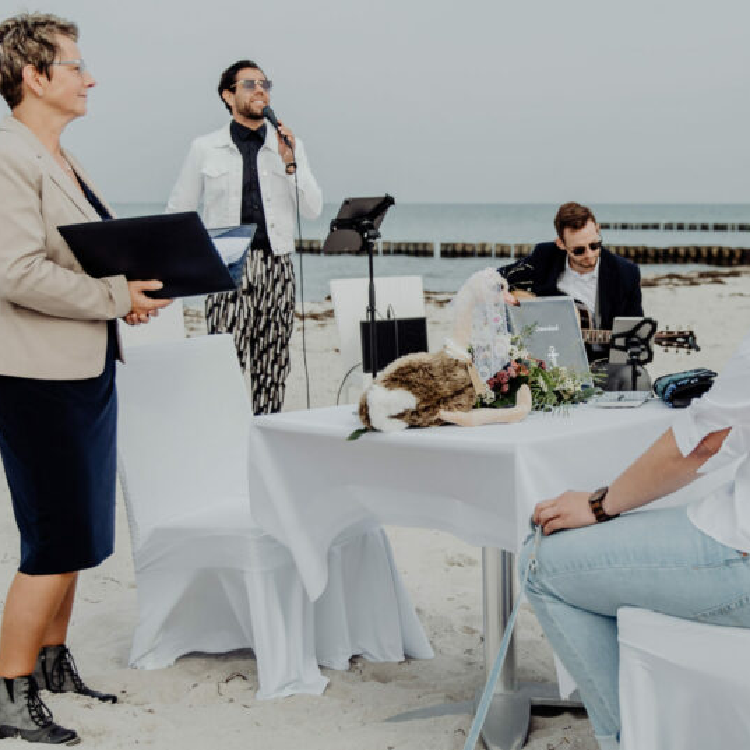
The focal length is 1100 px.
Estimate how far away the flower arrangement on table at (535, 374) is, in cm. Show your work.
Edges: (480, 376), (591, 376)
Real size ≈ 29.1 cm
Apparent size = 591 − 480 = 111 px
Distance from the camera = focal length × real size ÷ apparent size = 1100 × 29.1 ÷ 111 = 288.4 cm
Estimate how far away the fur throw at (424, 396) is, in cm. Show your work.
Edges: (358, 404), (477, 392)
Real size ≈ 28.4 cm
Apparent size = √((477 − 358)² + (404 − 392)²) = 120 px
Distance from the camera = focal length × real size ÷ apparent size = 1100 × 28.4 ÷ 120 = 260.3 cm
